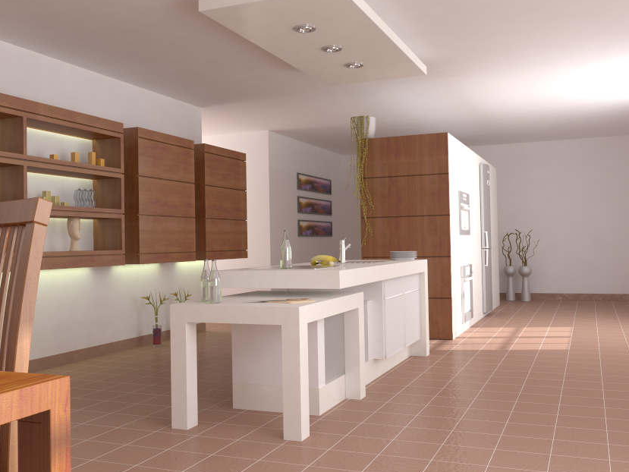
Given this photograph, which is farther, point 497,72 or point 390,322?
point 497,72

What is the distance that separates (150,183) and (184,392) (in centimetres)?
294

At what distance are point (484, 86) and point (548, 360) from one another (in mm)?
2907

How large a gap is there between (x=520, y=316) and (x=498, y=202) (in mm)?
3048

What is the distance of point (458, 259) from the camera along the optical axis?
6863 millimetres

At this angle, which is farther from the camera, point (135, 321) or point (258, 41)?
point (135, 321)

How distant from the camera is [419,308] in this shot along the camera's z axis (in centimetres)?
555

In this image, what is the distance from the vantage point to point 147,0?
13.8 feet

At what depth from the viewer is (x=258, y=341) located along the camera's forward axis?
387 cm

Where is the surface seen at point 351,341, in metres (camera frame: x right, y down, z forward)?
(0.23, 0.64, 4.10)

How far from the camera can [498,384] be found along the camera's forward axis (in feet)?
14.6

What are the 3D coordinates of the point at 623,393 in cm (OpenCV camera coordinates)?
(188, 96, 411)

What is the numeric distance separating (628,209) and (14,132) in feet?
28.7

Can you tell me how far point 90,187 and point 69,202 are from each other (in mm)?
294

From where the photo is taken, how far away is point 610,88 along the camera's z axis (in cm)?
695

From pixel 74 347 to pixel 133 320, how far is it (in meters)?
0.80

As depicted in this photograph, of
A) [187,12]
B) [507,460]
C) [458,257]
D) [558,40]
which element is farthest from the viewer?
[458,257]

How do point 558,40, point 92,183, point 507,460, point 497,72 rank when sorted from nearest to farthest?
point 507,460 → point 558,40 → point 92,183 → point 497,72

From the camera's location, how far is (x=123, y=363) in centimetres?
554

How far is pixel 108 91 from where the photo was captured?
6074mm

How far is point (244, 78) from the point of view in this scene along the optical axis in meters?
6.24

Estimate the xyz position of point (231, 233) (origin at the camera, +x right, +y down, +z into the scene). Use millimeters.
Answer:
(-906, -30, 7374)

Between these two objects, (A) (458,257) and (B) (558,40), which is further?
(A) (458,257)
